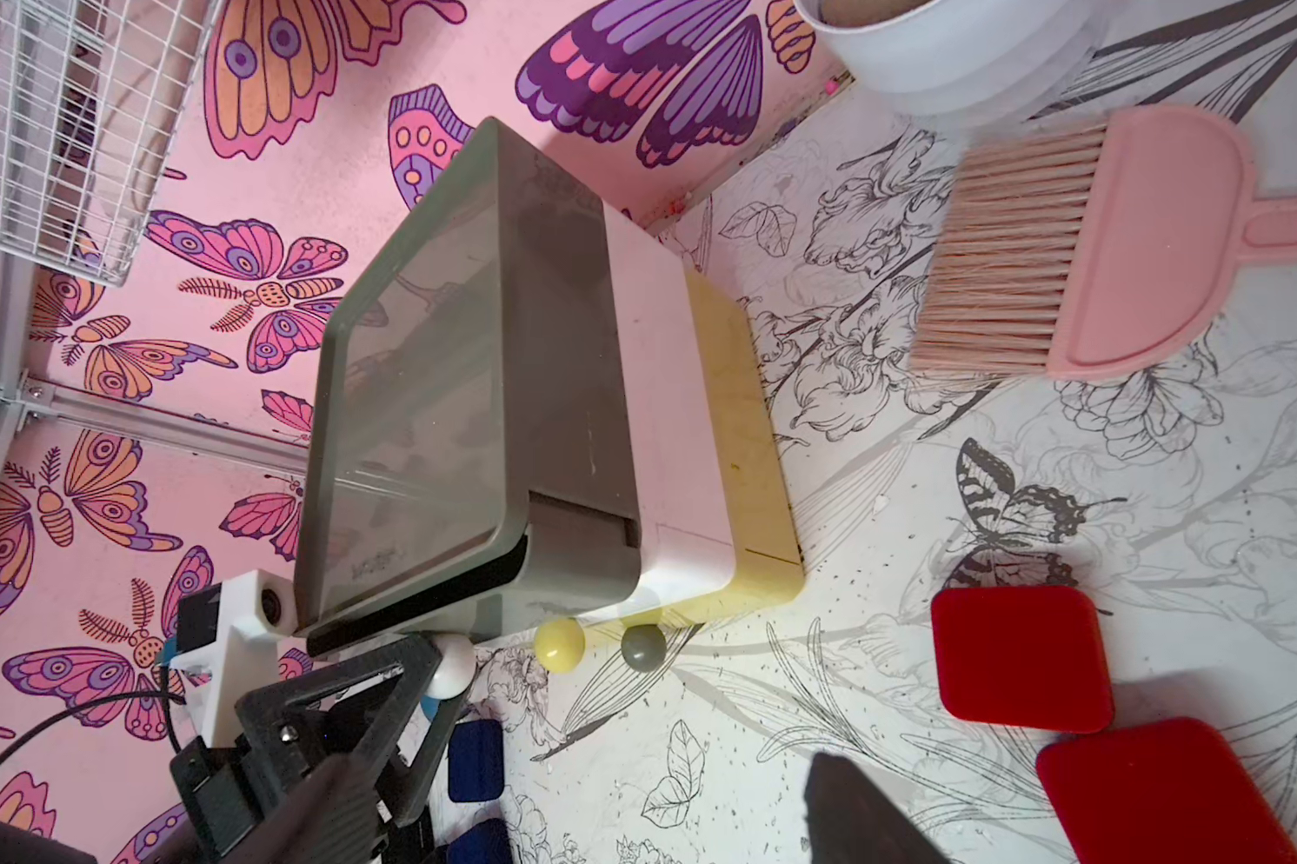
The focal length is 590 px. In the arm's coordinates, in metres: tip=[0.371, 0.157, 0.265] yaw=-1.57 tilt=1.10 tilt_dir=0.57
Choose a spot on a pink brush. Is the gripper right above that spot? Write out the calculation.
Pink brush: at (1107, 224)
Going straight down, the gripper lands at: (1009, 749)
Gap right in the picture ~ 0.088 m
Gap up in the picture ~ 0.206 m
Picture right, in the arm's axes = (cos(yaw), sin(yaw)) = (cos(-1.57), sin(-1.57)) = (0.001, -1.000)
Picture up, in the arm's axes = (-sin(yaw), cos(yaw)) = (1.000, 0.001)
Move = gap right * picture right + gap up * picture up = 0.088 * (0.001, -1.000) + 0.206 * (1.000, 0.001) = (0.206, -0.088) m
Target = tip + move = (0.371, 0.157) + (0.206, -0.088) = (0.577, 0.069) m
Length of the move = sqrt(0.206**2 + (-0.088)**2) = 0.224 m
Lined up (within 0.02 m)? 0.224 >= 0.02, so no
